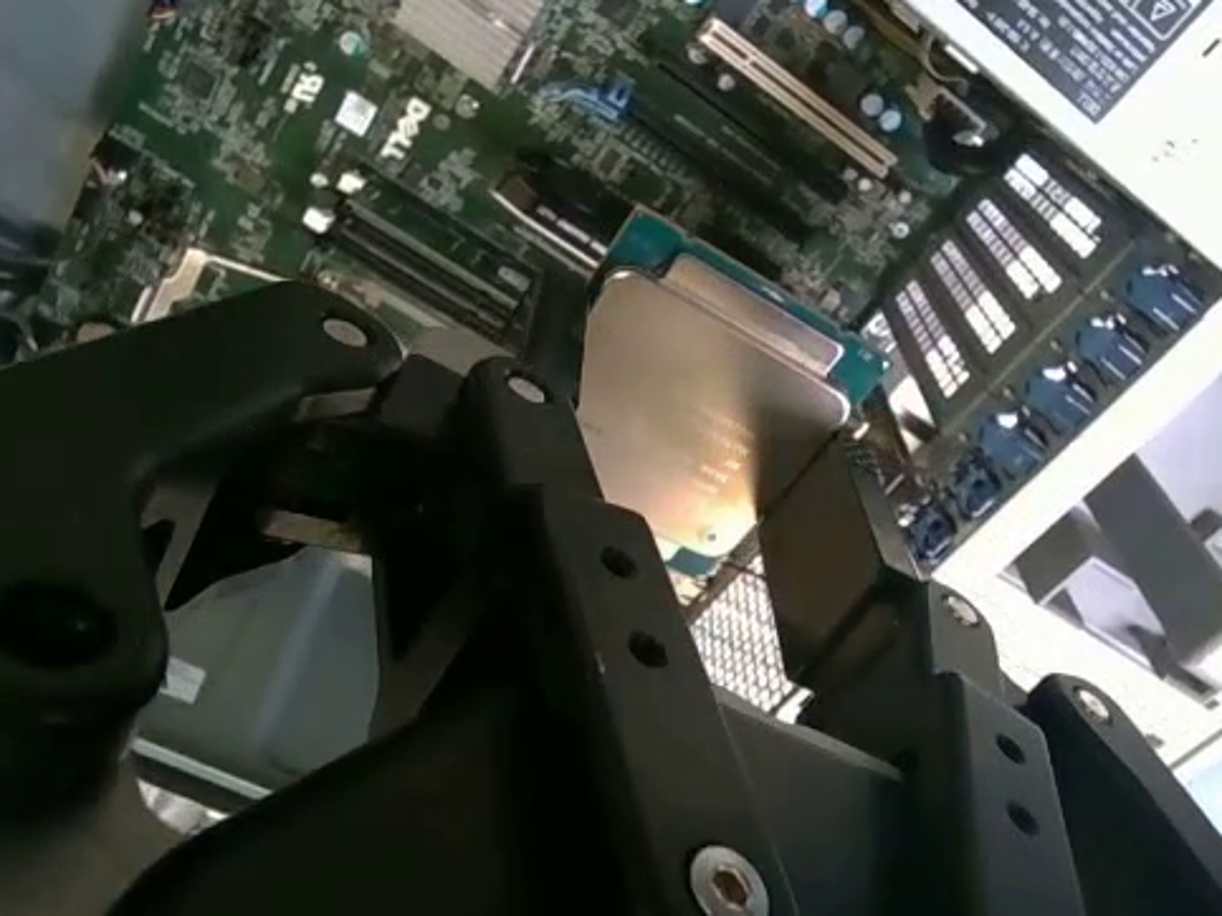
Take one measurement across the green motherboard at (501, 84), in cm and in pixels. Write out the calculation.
True size ≈ 29.1 cm
Endpoints: (132, 80), (917, 89)
Apparent size = √((917 - 132)² + (89 - 80)²) = 785 px
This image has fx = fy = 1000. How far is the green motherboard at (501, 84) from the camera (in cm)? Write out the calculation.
Depth = focal length · true size / apparent size = 1000 · 29.1 / 785 = 37.1 cm
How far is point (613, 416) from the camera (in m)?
0.147
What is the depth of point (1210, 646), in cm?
36.1
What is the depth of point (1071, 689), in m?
0.112
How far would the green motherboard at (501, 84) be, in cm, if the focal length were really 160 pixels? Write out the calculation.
Depth = focal length · true size / apparent size = 160 · 29.1 / 785 = 5.9 cm
